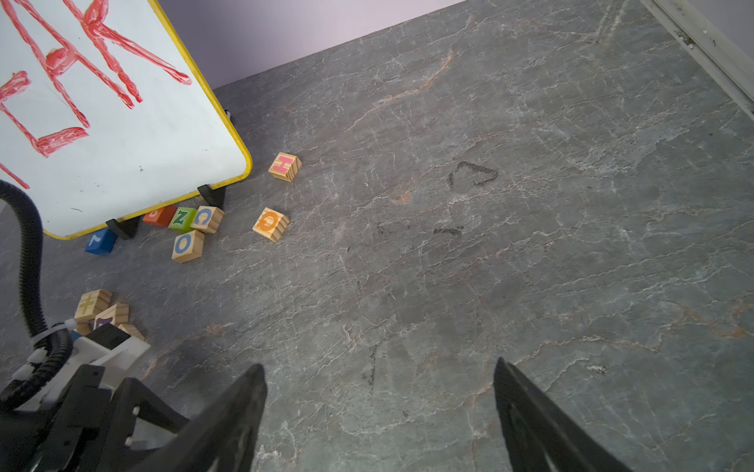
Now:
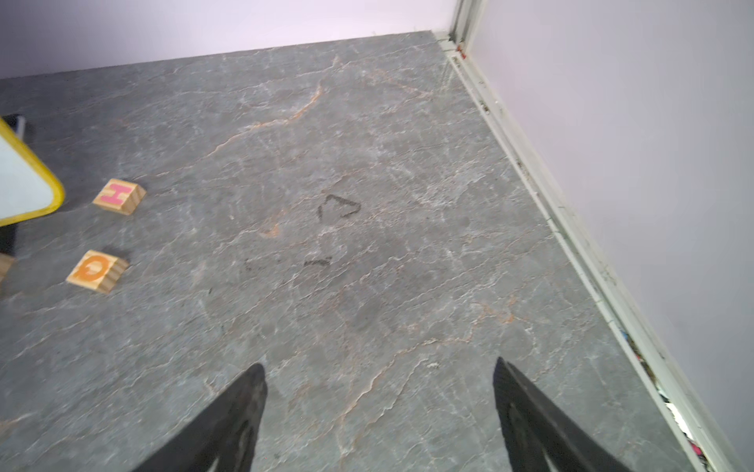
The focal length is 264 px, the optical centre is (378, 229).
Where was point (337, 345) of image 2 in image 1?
[469, 320]
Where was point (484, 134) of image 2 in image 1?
[688, 74]
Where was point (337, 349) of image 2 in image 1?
[469, 324]
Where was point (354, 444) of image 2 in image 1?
[487, 429]
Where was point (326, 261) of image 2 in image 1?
[457, 230]
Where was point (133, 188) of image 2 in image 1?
[294, 159]
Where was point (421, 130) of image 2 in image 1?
[582, 81]
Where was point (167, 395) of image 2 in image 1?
[315, 332]
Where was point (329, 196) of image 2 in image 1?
[461, 163]
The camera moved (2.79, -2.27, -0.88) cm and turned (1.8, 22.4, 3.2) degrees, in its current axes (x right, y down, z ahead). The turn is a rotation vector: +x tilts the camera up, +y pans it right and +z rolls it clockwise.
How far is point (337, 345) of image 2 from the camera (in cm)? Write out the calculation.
In image 1: (469, 320)
Lens distortion: small, but non-square pixels can throw off triangulation
Depth by eye ≈ 24.3 cm
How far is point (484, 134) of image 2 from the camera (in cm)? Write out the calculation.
In image 1: (688, 74)
Lens distortion: small, but non-square pixels can throw off triangulation
Depth by eye ≈ 37.2 cm
